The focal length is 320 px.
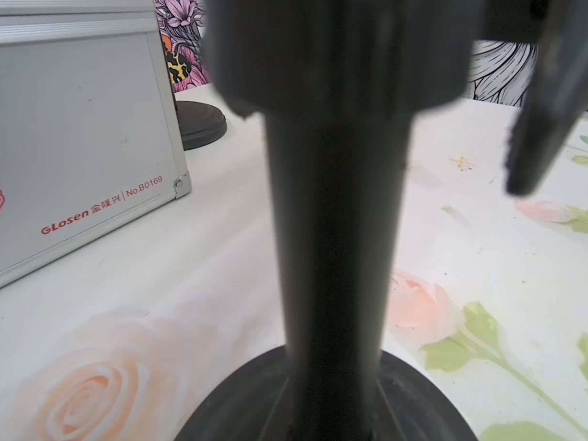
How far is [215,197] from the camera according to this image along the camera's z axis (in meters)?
0.271

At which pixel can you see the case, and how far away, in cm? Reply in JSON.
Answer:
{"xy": [33, 130], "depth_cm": 18.1}

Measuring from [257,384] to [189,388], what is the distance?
0.098 ft

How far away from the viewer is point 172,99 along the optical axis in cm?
23.5

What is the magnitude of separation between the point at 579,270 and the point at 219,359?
0.724ft

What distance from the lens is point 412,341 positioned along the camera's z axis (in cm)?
15.5

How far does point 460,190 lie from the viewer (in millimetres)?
269

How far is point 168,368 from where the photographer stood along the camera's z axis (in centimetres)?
15.4

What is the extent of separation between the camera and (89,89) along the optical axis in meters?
0.193

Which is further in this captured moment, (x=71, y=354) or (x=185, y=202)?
(x=185, y=202)

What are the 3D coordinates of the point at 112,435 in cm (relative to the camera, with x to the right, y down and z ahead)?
(-6.7, 7.6, 13.4)

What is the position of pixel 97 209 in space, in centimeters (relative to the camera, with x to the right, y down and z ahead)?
(-12.0, -0.7, 21.9)

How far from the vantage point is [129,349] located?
16.4 cm

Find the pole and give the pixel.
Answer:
(333, 255)

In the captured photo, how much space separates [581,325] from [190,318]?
0.206m

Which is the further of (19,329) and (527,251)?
(527,251)

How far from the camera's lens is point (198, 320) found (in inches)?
6.87

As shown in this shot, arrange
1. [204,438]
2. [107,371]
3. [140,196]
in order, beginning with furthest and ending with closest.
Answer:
[140,196], [107,371], [204,438]

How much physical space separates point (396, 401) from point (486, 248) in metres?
0.131
